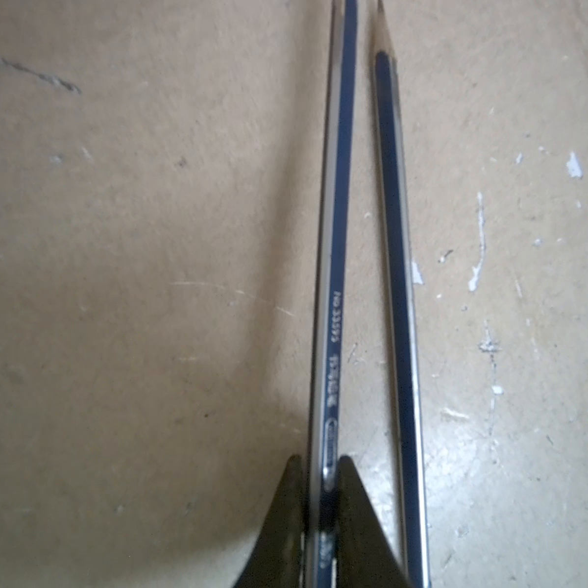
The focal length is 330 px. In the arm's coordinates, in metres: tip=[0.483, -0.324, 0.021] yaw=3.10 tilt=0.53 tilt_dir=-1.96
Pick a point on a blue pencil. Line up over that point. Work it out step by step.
Blue pencil: pixel (339, 109)
Spot straight below the gripper: (320, 477)
Gap right in the image: about 0.005 m
Gap up in the image: about 0.099 m
Image right, in the arm's axes = (cos(yaw), sin(yaw)) = (cos(3.10), sin(3.10)) = (-0.999, 0.042)
Image up, in the arm's axes = (-sin(yaw), cos(yaw)) = (-0.042, -0.999)
Move = gap right * image right + gap up * image up = 0.005 * (-0.999, 0.042) + 0.099 * (-0.042, -0.999) = (-0.009, -0.099) m
Target = tip + move = (0.483, -0.324) + (-0.009, -0.099) = (0.474, -0.423) m
Distance to move = sqrt((-0.009)^2 + (-0.099)^2) = 0.099 m
Lined up before the move (within 0.02 m)? 0.099 >= 0.02, so no
